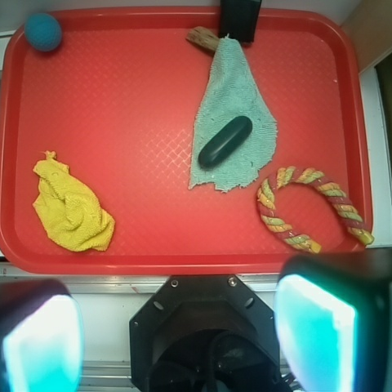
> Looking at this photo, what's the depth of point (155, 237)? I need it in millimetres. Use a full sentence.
Point (155, 237) lies at roughly 287 millimetres from the camera.
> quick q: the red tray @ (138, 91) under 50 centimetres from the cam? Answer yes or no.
Yes.
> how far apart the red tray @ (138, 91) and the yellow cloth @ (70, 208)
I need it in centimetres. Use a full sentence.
Between the red tray @ (138, 91) and the yellow cloth @ (70, 208), the distance is 15.2 centimetres.
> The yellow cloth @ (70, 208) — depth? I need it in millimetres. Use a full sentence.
From the viewpoint of this photo, the yellow cloth @ (70, 208) is 248 millimetres away.
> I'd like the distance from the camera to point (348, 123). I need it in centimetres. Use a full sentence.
The distance between the lens and point (348, 123) is 31.8 centimetres.
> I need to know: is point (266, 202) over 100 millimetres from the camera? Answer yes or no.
Yes.
